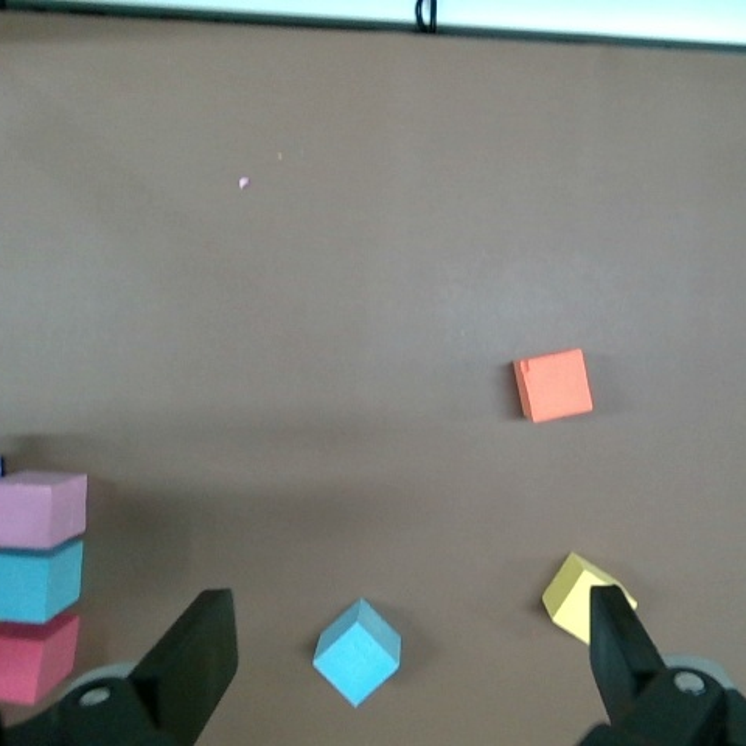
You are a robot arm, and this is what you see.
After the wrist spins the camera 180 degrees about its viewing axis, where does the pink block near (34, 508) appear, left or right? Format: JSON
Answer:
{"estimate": "right"}
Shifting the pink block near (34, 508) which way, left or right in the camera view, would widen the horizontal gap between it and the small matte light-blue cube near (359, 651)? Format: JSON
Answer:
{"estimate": "left"}
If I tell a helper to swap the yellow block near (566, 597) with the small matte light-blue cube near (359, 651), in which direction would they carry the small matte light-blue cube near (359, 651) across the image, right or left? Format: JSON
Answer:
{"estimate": "right"}
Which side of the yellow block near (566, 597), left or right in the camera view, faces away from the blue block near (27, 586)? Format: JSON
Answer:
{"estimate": "right"}
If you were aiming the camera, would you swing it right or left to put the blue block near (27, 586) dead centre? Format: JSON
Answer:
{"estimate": "left"}
